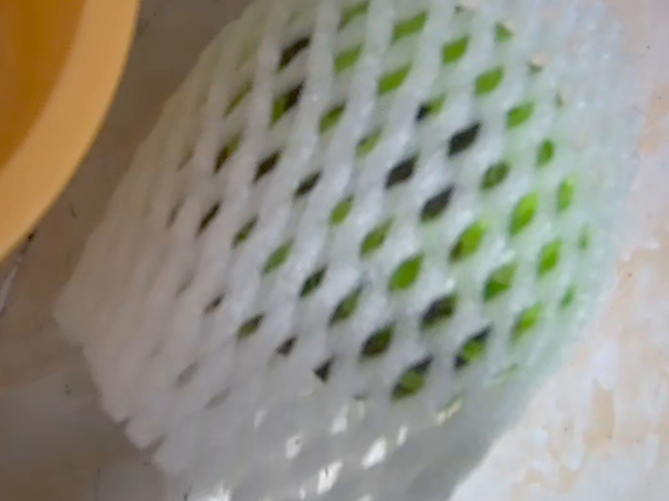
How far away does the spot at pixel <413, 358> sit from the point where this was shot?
8.5 centimeters
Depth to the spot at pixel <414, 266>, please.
8.5 centimeters
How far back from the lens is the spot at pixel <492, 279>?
8.9 centimeters
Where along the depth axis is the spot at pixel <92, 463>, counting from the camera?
12.5 centimeters
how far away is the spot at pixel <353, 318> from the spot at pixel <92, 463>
7.7 centimeters
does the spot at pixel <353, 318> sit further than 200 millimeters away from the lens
no
